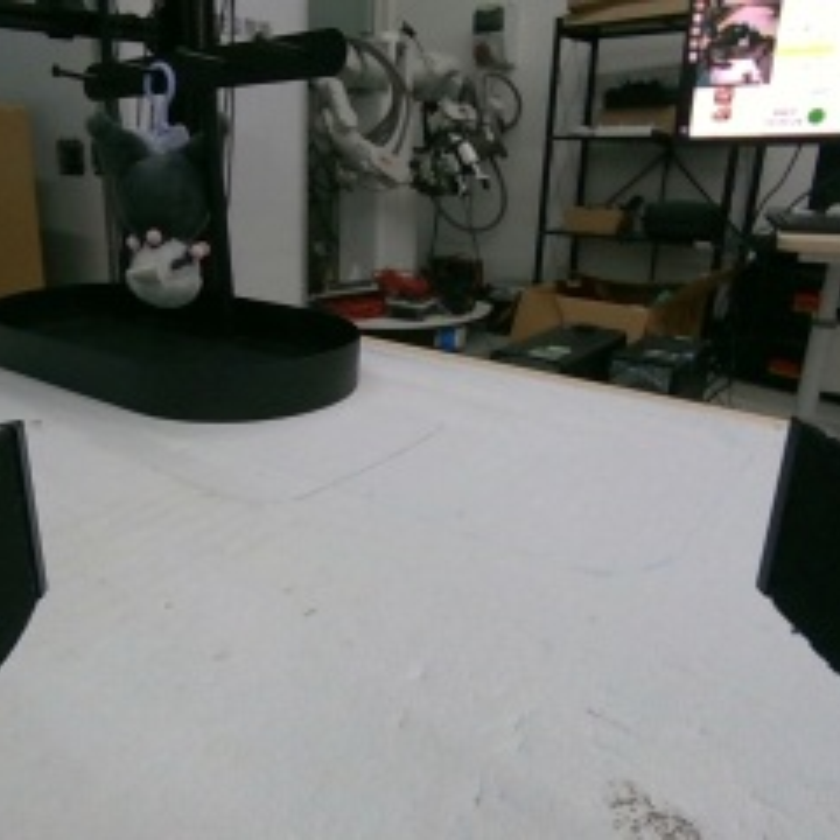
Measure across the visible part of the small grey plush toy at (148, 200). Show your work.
Real size: about 10.6 cm
Edges: (148, 138), (148, 302)
Size in pixels = 302 - 138 = 164 px
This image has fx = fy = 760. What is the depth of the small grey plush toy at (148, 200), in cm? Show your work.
Depth = focal length * real size / size in pixels = 760 * 10.6 / 164 = 49.1 cm
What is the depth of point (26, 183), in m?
2.004
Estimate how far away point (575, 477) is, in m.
0.329
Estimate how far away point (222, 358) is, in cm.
51.3
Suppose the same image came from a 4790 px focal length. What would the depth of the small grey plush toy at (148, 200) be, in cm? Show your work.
Depth = focal length * real size / size in pixels = 4790 * 10.6 / 164 = 309.6 cm
